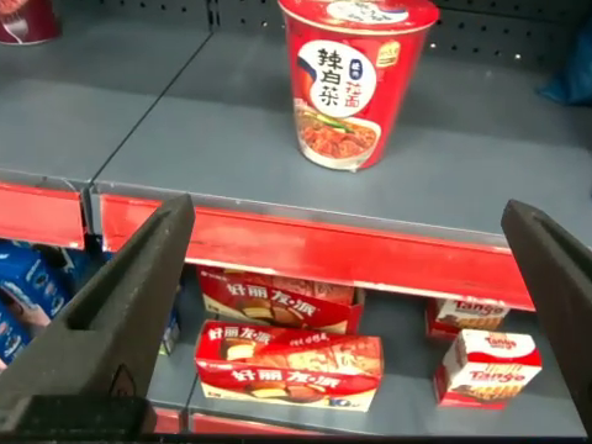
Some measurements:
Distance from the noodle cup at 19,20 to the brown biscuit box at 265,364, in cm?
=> 45.9 centimeters
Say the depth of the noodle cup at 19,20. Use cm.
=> 40.0 centimeters
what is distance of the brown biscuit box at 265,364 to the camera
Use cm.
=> 51.6 centimeters
